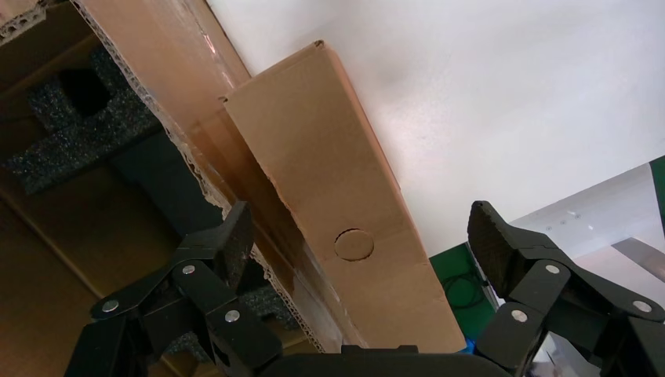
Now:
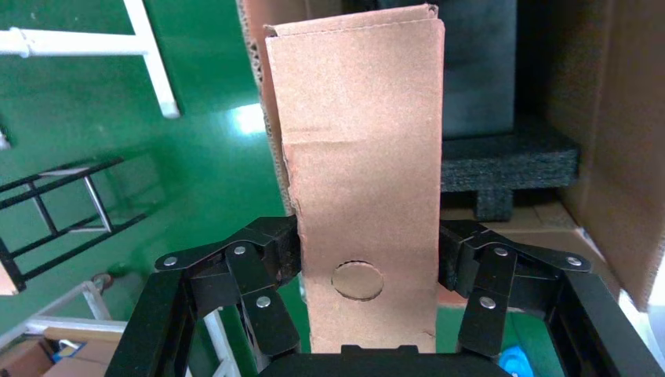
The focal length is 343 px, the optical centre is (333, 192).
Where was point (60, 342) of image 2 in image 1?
out of view
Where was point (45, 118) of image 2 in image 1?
out of view
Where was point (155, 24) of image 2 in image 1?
out of view
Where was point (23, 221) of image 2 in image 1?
out of view
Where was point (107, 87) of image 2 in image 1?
out of view
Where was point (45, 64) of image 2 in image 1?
out of view
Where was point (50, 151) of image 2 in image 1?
out of view
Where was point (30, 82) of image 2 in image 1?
out of view
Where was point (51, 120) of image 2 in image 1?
out of view
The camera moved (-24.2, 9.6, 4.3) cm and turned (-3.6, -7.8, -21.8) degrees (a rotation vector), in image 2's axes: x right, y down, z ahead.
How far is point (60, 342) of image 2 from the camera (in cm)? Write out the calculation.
Match in image 1: out of view, so can't triangulate
Estimated depth ~ 130.6 cm
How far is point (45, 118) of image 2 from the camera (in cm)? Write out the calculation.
Match in image 1: out of view, so can't triangulate
Estimated depth ~ 152.6 cm
